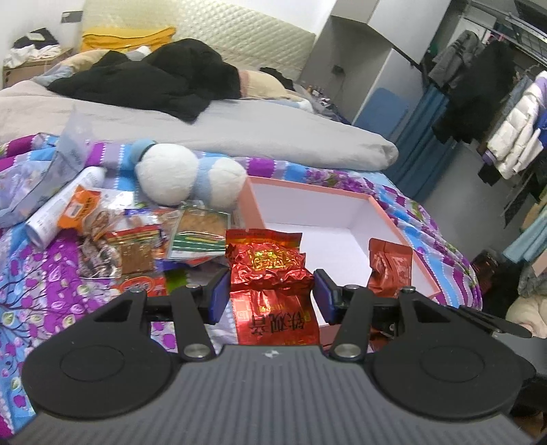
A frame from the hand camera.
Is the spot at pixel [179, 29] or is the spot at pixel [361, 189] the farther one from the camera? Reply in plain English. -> That would be the spot at pixel [179, 29].
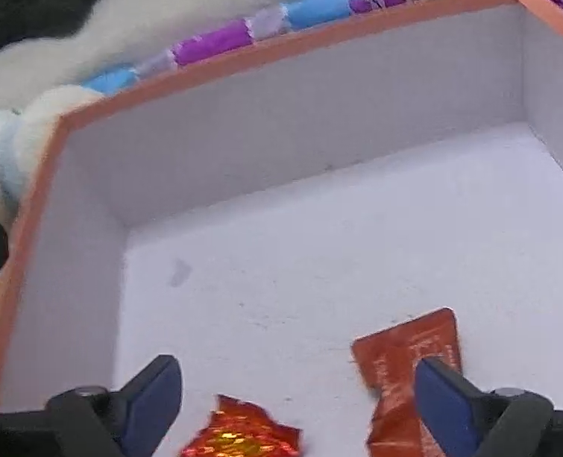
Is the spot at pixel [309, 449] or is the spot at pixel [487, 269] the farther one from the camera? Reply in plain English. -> That would be the spot at pixel [487, 269].
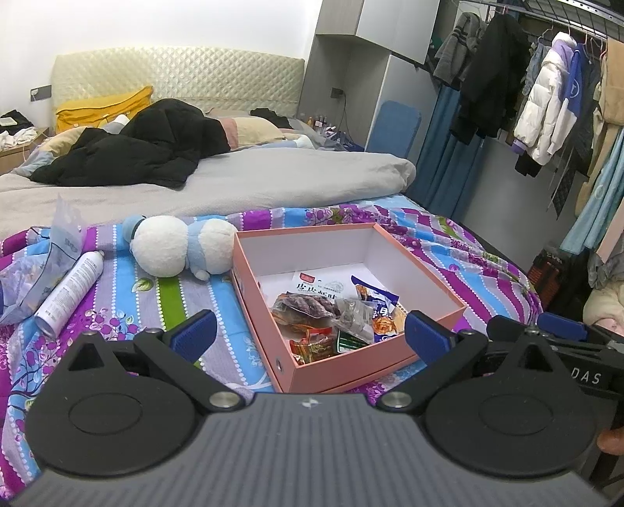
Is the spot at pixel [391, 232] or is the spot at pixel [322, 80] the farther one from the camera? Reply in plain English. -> That would be the spot at pixel [322, 80].
